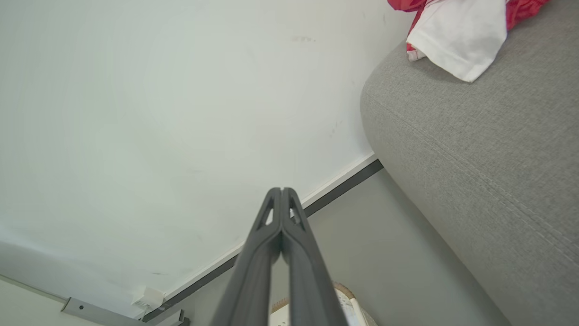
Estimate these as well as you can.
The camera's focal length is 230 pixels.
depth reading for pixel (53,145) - 54.9 cm
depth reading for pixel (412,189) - 33.6 cm
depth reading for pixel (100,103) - 51.9 cm
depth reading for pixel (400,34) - 53.5 cm
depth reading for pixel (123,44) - 47.0 cm
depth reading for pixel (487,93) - 22.2 cm
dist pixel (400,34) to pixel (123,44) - 59.8 cm
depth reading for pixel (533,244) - 15.8 cm
